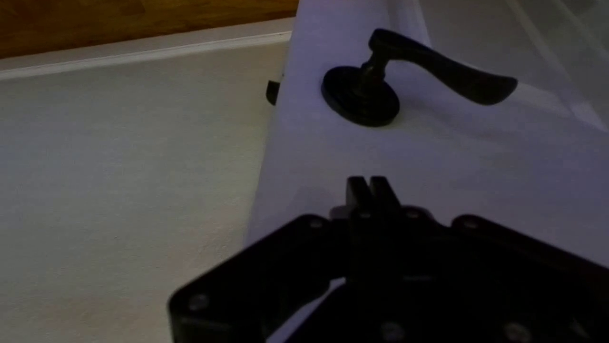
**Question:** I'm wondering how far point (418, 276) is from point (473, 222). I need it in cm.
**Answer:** About 3.5 centimeters

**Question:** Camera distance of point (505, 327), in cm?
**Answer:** About 7.0 centimeters

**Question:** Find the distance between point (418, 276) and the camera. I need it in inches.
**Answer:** About 4.0 inches

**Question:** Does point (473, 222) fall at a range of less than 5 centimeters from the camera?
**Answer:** No

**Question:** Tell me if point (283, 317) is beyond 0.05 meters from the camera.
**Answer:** Yes

